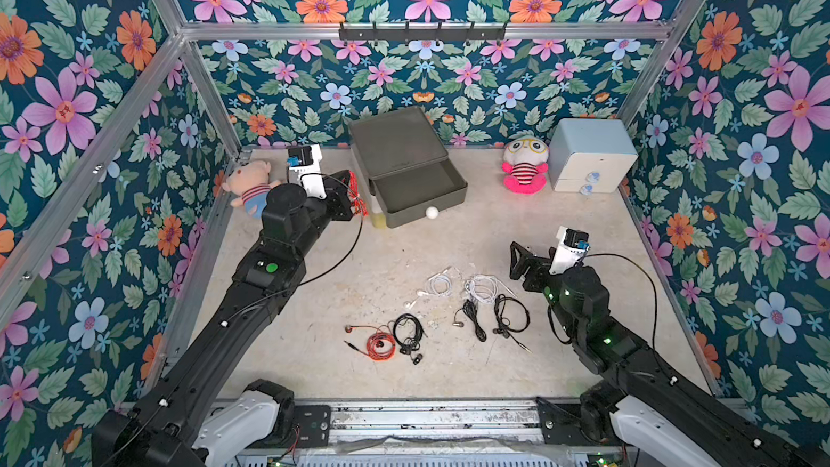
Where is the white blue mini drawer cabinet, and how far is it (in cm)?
(585, 156), 100.6 cm
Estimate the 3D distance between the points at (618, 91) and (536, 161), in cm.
30.4
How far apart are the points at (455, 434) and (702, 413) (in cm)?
42.2
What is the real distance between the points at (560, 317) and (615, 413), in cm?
16.2
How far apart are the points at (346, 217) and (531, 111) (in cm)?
74.7
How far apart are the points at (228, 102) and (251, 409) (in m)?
0.840
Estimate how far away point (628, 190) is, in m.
1.166
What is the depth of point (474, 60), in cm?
103.6
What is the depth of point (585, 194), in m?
1.099
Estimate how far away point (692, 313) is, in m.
0.918
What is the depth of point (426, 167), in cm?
90.2
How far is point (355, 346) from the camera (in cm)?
85.0
